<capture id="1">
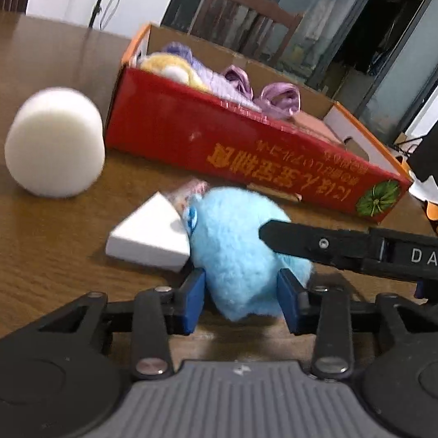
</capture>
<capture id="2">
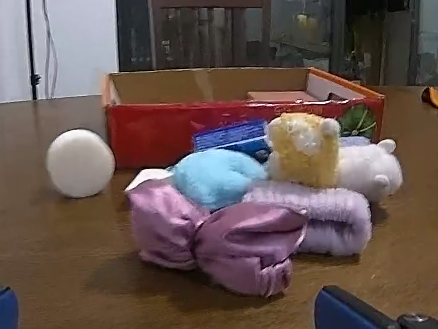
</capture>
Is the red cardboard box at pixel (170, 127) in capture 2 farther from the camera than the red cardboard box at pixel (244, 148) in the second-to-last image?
yes
